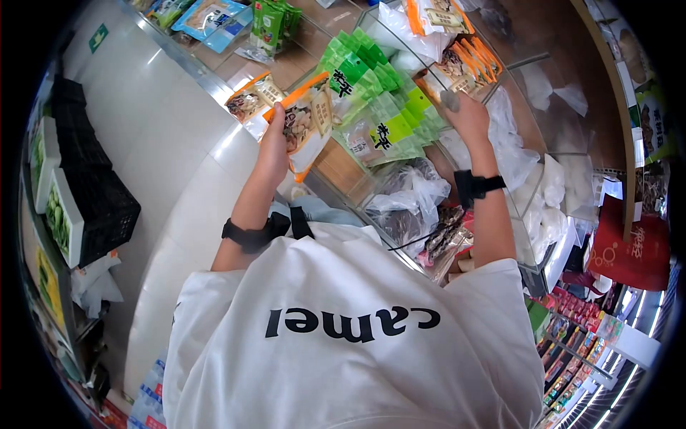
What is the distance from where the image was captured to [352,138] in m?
0.561

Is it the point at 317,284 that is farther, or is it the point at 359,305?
the point at 317,284

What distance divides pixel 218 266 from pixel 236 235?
0.197 ft

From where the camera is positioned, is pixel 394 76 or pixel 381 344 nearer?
pixel 381 344

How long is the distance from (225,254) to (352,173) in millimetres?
439

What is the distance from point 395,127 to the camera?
0.430 m

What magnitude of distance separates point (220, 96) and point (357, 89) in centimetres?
39.8

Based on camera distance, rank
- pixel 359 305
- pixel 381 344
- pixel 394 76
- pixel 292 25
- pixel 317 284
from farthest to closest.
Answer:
pixel 292 25, pixel 394 76, pixel 317 284, pixel 359 305, pixel 381 344

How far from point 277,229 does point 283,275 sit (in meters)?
0.105

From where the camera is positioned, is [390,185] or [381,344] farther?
[390,185]

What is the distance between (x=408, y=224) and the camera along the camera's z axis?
1.852 ft

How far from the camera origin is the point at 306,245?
290mm

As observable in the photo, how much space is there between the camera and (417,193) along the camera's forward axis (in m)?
0.556

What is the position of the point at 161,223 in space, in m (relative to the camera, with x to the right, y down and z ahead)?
(-1.125, 0.065, 0.949)

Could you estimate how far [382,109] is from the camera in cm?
41.4

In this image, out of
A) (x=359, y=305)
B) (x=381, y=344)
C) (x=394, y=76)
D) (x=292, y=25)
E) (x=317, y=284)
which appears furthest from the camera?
(x=292, y=25)

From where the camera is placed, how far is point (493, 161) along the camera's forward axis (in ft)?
0.981

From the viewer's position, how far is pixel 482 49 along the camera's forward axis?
36.4 cm

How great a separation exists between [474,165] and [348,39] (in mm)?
337

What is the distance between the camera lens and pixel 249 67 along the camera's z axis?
0.499 meters

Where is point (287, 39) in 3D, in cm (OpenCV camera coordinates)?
(-18.6, -51.5, 48.2)

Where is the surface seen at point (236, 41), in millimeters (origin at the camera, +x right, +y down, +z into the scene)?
(-350, -527, 452)

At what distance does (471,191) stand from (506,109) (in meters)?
0.393
